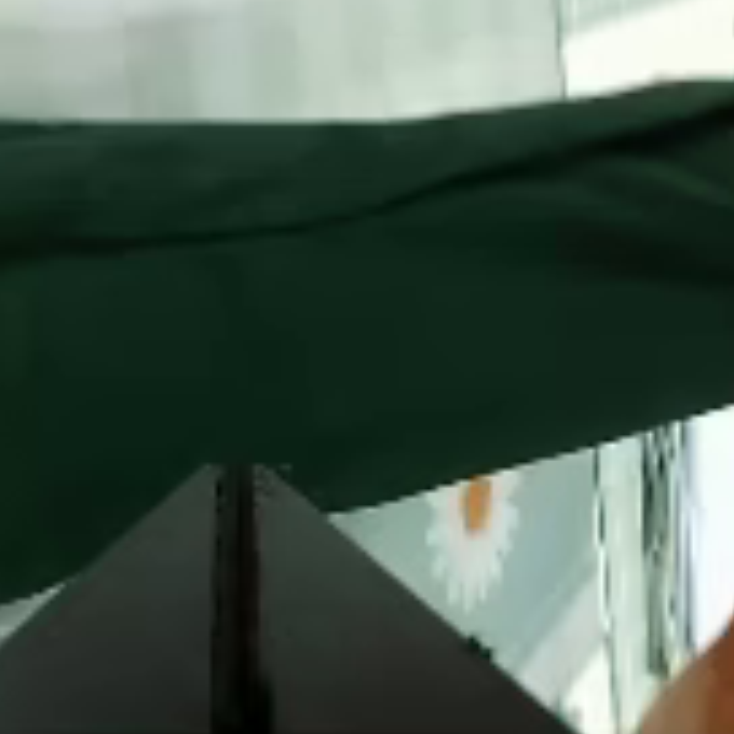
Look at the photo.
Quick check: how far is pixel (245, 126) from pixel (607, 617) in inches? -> 20.4 in
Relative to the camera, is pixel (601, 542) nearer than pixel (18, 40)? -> no
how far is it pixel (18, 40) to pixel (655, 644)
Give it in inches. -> 28.3 in
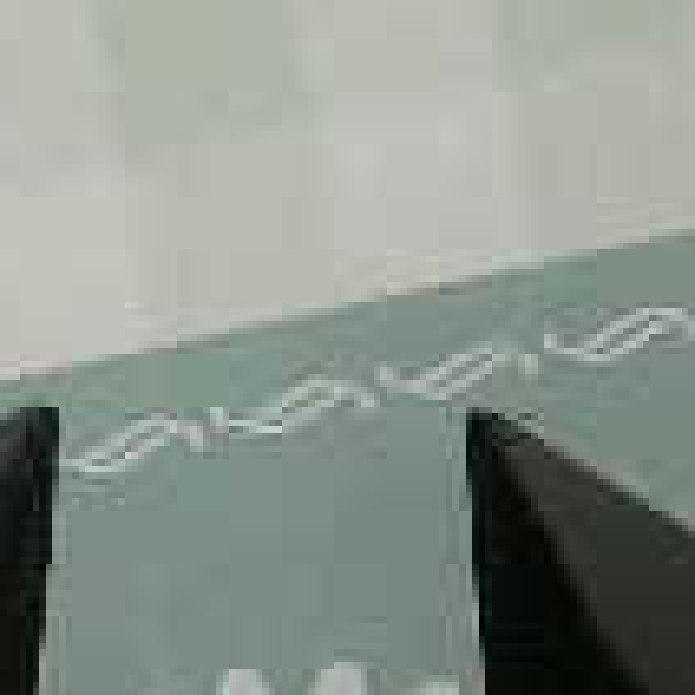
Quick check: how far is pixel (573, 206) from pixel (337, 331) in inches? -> 2.1 in
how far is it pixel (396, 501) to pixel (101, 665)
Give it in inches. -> 2.8 in
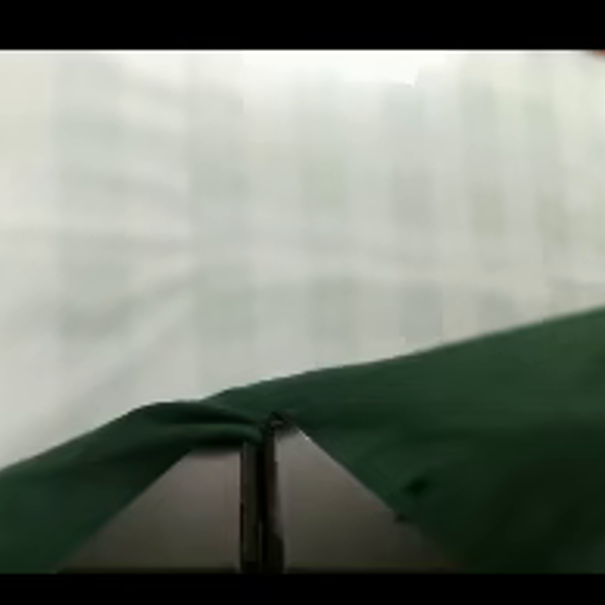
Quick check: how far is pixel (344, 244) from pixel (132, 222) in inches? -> 5.8 in
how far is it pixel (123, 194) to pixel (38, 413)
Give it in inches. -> 5.0 in
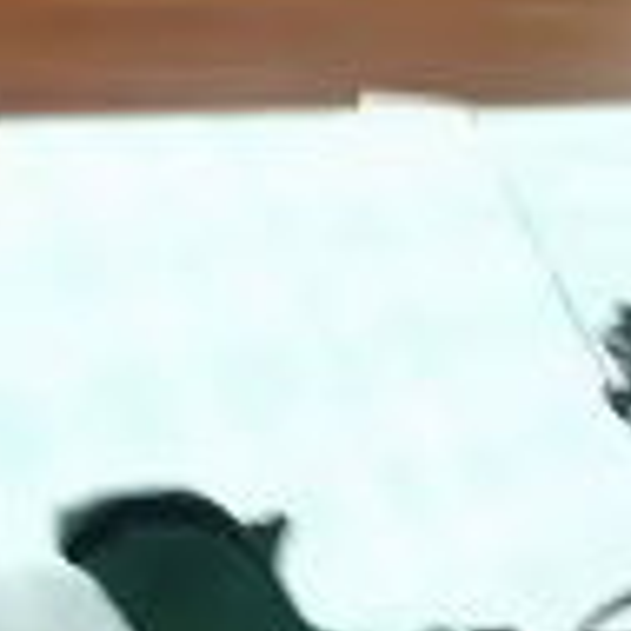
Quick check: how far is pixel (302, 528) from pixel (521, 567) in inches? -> 6.2 in
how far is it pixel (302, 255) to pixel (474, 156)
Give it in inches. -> 8.4 in
